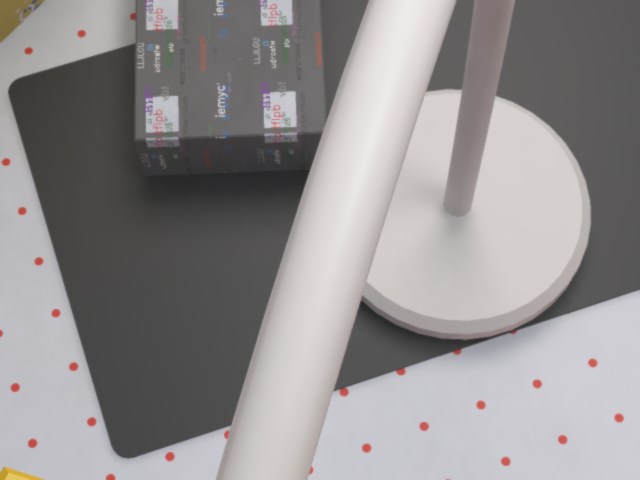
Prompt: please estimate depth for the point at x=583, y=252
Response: 704 millimeters.

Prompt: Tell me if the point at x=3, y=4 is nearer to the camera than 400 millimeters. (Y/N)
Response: N.

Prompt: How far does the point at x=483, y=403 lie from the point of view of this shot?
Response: 691 millimeters.

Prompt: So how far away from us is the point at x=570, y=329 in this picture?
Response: 705 millimeters.

